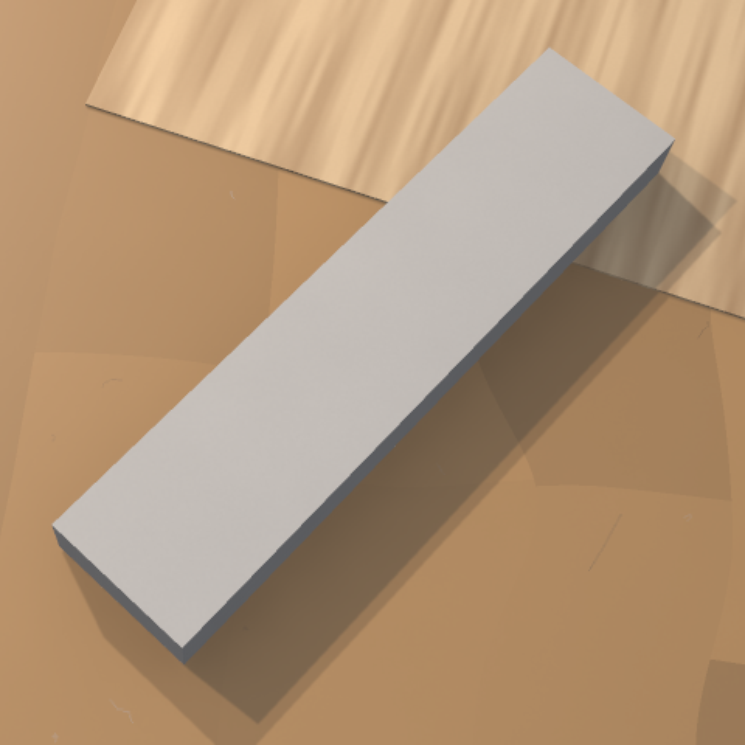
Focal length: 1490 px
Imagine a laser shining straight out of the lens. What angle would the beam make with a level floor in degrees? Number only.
65
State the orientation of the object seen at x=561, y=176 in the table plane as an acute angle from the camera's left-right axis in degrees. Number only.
49
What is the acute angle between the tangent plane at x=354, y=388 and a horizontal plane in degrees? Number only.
0
